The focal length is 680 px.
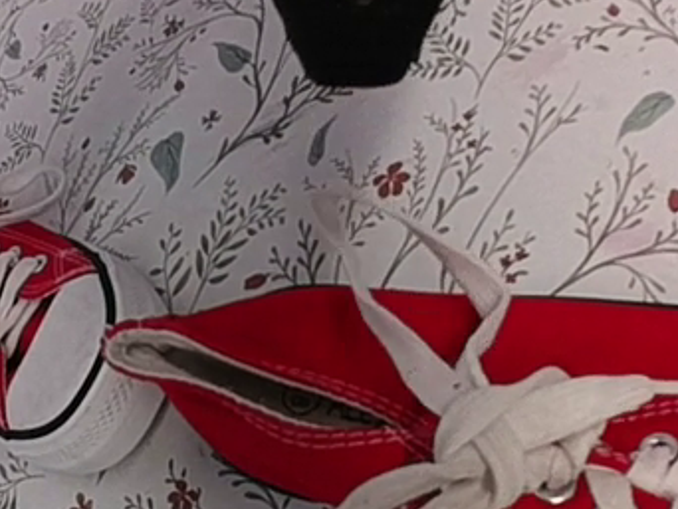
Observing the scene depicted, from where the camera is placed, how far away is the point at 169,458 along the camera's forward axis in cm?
23.0

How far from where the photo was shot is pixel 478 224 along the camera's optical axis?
221mm

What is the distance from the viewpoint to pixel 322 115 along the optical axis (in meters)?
0.27

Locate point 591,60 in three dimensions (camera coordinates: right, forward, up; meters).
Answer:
(0.093, 0.230, 0.071)

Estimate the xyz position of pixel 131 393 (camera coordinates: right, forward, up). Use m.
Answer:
(-0.065, 0.204, -0.044)

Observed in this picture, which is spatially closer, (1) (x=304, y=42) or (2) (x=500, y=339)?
(1) (x=304, y=42)

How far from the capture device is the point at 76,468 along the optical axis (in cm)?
21.2

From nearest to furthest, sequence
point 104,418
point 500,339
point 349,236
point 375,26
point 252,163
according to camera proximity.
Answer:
1. point 375,26
2. point 500,339
3. point 104,418
4. point 349,236
5. point 252,163

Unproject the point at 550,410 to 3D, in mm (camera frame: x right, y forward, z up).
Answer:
(39, 117, -28)

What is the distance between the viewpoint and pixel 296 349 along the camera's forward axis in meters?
0.18

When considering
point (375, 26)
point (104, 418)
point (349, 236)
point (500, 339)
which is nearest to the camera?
point (375, 26)

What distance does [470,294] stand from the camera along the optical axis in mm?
174

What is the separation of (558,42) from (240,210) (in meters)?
0.14

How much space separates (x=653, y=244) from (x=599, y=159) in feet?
0.12

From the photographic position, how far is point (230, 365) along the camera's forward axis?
0.17 metres

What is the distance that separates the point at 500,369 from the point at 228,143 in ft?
0.57

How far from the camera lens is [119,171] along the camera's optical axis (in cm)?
31.3

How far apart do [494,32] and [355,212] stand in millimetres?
93

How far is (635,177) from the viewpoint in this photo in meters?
0.20

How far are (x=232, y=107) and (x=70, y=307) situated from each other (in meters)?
0.12

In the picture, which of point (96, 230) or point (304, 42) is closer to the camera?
point (304, 42)

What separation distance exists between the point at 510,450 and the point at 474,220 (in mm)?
118
